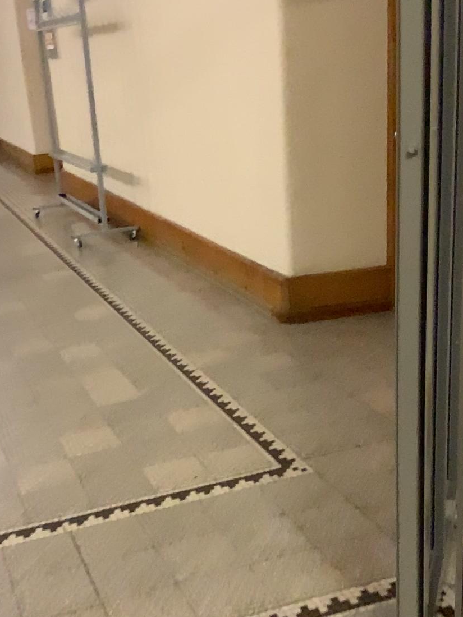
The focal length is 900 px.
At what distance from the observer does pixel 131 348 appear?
13.4 ft

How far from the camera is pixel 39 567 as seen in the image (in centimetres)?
237

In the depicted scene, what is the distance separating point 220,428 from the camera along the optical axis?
10.4 feet

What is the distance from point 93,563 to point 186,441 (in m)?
0.79

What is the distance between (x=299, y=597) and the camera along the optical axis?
2177mm

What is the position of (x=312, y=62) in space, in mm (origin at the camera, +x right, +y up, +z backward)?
(349, 1068, -4040)

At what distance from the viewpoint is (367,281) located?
14.3 feet

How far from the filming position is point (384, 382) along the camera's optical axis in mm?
3488

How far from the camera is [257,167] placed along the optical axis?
4.44 meters

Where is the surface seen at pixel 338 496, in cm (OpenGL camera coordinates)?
(32, -56, -265)

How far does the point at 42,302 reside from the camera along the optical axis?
4.86m

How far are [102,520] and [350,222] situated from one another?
7.14ft

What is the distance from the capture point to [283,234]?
13.9 ft

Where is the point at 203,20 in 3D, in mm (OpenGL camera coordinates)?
(-151, 1485, -4762)
